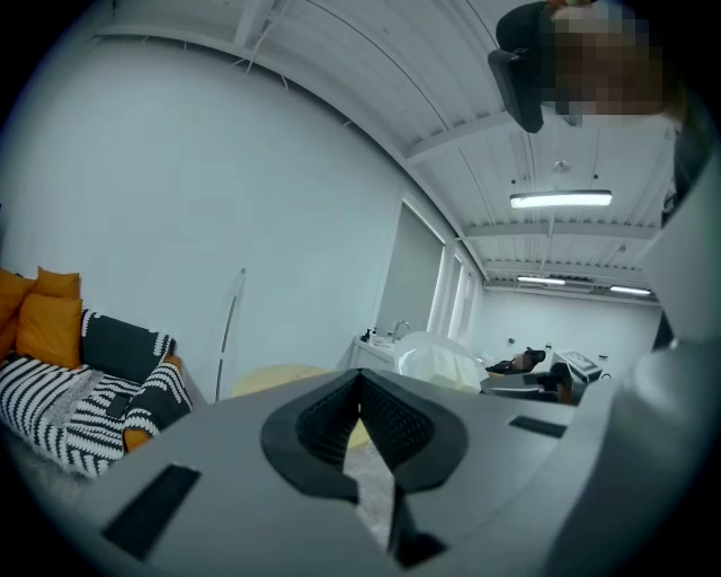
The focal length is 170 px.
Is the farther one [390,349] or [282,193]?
[390,349]

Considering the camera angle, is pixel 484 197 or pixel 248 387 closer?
pixel 248 387

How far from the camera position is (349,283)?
146.2 centimetres

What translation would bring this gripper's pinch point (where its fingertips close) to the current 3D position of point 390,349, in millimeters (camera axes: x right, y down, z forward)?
(275, 537, 1453)

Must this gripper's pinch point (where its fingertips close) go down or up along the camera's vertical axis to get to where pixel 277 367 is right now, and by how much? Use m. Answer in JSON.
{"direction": "down", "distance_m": 0.341}

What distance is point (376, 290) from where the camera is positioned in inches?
66.64

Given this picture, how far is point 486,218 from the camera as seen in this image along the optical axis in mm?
2543

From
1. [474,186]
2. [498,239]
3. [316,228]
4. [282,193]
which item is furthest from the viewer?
[498,239]

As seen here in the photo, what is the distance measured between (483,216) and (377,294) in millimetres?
2570

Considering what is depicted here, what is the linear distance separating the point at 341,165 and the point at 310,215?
0.601 m

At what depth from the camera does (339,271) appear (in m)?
1.385

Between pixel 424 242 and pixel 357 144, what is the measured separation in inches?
66.57

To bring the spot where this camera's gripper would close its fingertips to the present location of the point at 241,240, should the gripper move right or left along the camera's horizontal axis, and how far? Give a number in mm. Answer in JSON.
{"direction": "left", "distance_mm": 732}

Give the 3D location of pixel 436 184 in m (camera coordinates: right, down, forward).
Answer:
(1.101, -1.515, 2.129)

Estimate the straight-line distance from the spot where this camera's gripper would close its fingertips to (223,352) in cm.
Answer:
108.8

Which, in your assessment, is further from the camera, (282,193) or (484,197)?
(484,197)

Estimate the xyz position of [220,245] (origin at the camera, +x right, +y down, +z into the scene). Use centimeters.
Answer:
(-82.1, -25.4, 81.5)

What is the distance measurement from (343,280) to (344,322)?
37.2cm

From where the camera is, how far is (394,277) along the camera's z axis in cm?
206.5

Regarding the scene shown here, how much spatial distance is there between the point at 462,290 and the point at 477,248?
111.4cm

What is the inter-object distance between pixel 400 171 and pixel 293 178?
1407 mm

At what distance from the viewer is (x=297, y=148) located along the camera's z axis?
40.69 inches

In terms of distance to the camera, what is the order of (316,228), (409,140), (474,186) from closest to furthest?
(316,228) < (409,140) < (474,186)

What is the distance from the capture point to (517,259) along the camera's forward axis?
3598 millimetres

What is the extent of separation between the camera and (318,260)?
4.103 ft

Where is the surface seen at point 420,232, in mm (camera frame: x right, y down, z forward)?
(913, -848, 2441)

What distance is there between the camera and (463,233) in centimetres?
292.3
